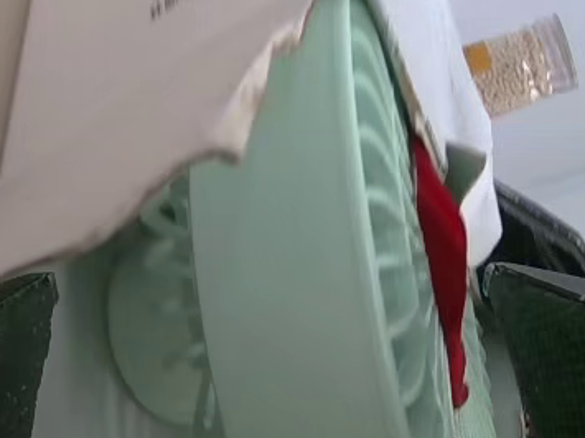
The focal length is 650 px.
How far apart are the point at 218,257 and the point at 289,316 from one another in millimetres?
13

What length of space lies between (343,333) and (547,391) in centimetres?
3.0

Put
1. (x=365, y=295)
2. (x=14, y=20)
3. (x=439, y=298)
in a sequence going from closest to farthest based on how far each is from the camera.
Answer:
1. (x=365, y=295)
2. (x=439, y=298)
3. (x=14, y=20)

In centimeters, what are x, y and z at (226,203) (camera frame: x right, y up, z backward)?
(-0.9, 0.2, -8.3)

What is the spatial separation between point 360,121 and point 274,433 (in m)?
0.041

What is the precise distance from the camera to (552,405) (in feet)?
0.275

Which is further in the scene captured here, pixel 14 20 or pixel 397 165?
pixel 14 20

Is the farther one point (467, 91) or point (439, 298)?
point (467, 91)

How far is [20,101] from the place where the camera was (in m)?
0.140

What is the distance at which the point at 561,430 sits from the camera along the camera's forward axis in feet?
0.271

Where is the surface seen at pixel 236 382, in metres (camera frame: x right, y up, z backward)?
(-0.007, -0.021, -0.083)

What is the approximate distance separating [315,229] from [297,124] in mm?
13

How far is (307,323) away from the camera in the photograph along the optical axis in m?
0.078

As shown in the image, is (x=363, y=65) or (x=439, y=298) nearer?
(x=363, y=65)

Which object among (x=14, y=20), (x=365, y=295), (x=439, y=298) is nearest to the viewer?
(x=365, y=295)

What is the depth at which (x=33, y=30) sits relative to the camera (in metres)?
0.147

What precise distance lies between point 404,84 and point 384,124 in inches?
0.48

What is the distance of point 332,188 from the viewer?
0.077 metres

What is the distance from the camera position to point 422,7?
4.99 inches

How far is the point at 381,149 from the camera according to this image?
0.282 feet

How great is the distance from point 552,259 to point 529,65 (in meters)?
0.335

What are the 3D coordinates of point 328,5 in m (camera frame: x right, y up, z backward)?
(0.005, 0.027, -0.085)

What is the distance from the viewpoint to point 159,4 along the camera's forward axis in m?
0.112
